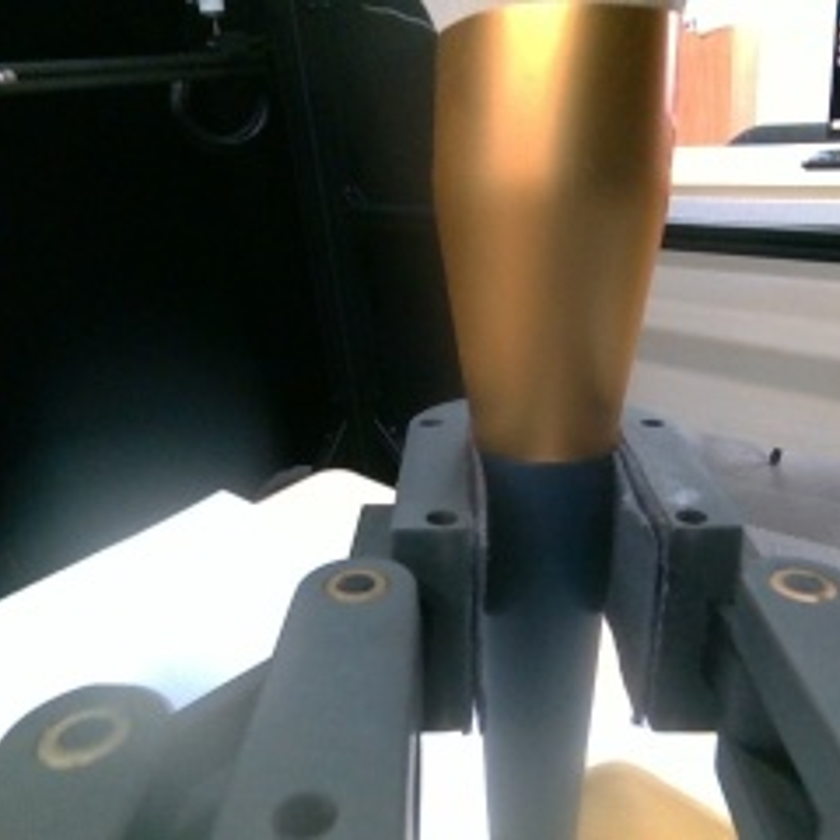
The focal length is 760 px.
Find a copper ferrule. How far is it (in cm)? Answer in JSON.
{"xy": [551, 68], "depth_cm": 7.1}
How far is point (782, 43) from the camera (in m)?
2.020
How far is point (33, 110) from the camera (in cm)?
110.3
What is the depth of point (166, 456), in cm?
134.5
